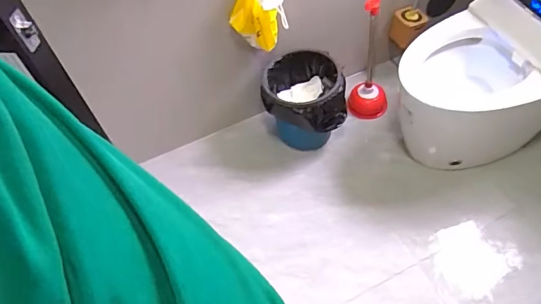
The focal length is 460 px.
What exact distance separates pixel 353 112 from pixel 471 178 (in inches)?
18.87

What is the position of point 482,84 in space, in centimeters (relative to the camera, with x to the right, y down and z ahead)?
(65.7, -21.1, 139.7)

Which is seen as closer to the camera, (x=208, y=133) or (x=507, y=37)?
(x=507, y=37)

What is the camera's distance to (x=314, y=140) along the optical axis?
157.0cm

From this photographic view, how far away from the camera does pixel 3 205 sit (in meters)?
0.14

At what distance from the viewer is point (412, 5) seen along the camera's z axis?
160.6 cm

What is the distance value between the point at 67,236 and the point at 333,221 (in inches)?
54.07

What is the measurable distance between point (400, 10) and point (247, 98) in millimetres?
629

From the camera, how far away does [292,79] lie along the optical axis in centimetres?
156.0

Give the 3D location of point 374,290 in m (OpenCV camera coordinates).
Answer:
(0.304, 0.404, 1.350)

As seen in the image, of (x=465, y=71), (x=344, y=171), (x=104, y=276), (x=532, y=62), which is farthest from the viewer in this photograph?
(x=344, y=171)

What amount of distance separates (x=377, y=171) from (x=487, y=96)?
44.5 cm

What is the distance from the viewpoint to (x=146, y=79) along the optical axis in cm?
147.2

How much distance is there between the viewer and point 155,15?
52.22 inches

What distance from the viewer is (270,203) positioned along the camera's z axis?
1.53 m

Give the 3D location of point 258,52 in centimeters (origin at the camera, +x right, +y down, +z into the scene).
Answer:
(-3.9, -32.6, 151.0)

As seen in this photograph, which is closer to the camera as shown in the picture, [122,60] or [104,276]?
[104,276]

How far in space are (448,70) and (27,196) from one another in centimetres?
141.1

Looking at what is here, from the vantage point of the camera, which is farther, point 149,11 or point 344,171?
point 344,171

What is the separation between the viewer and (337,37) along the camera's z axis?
5.339 feet

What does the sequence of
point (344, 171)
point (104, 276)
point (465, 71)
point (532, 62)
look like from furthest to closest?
point (344, 171) > point (465, 71) > point (532, 62) > point (104, 276)

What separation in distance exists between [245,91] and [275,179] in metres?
0.33

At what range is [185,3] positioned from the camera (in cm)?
130.4
